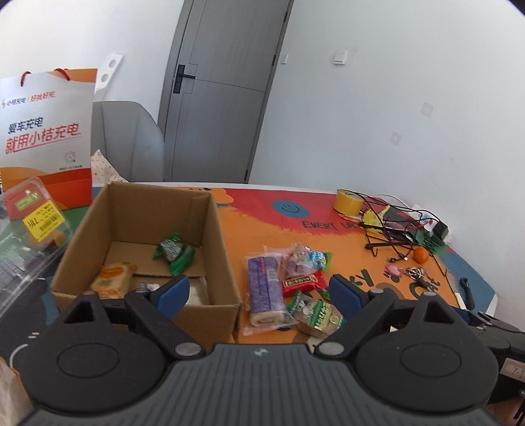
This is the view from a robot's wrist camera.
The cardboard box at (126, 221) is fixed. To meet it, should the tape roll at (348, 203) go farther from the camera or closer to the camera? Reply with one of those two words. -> closer
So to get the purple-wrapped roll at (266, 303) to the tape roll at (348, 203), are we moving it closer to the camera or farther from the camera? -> farther
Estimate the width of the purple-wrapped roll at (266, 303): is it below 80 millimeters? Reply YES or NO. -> YES
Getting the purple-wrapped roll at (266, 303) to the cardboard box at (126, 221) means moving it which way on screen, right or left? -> left
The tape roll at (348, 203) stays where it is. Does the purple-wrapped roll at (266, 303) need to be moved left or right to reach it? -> right
